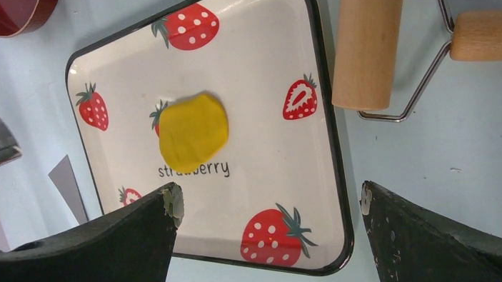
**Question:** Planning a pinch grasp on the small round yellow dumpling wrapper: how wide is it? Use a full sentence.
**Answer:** For the small round yellow dumpling wrapper, the width is 69 millimeters.

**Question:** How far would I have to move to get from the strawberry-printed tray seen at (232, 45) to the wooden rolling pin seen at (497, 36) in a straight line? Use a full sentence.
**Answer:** The real-world distance between the strawberry-printed tray seen at (232, 45) and the wooden rolling pin seen at (497, 36) is approximately 199 millimeters.

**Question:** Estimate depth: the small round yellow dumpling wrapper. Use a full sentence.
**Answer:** The small round yellow dumpling wrapper is at a depth of 323 millimeters.

